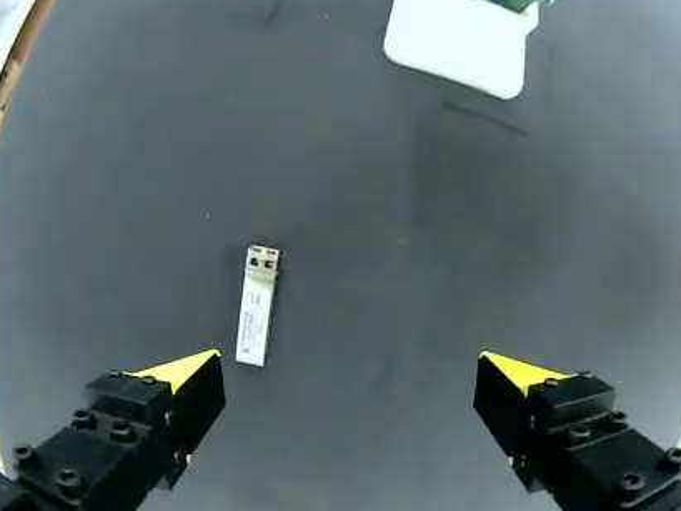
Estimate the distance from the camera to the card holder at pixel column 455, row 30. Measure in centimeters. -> 15.8
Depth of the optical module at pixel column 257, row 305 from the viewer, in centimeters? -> 16.3
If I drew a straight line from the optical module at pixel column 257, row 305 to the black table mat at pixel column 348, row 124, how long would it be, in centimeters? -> 9.8
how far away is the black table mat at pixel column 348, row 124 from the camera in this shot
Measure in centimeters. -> 16.3
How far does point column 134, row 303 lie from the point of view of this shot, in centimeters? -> 16.3
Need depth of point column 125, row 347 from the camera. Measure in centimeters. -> 16.4
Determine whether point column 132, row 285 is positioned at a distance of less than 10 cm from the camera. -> no
